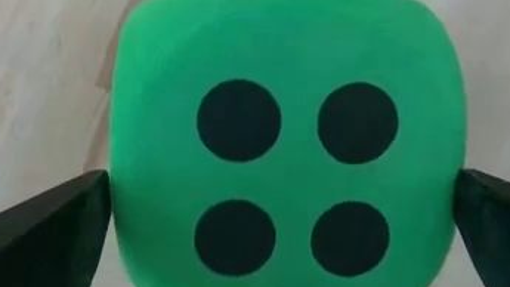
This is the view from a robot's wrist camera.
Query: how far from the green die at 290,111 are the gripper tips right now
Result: 0.9 in
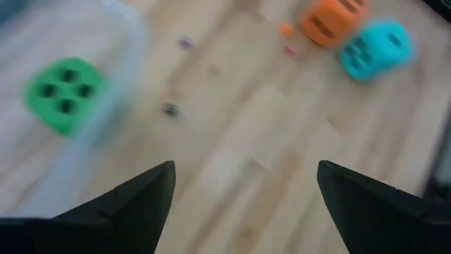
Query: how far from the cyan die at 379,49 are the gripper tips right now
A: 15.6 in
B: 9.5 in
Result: A
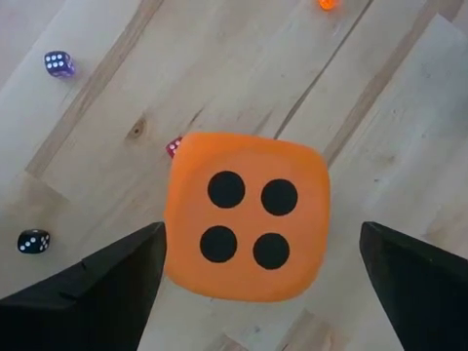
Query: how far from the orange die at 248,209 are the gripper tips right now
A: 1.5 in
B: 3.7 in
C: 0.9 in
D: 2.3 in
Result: A
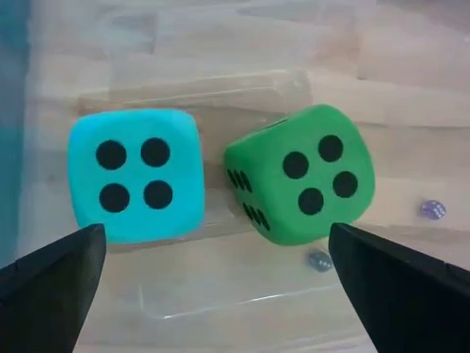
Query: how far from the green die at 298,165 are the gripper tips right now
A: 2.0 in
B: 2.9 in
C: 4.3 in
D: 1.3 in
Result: C
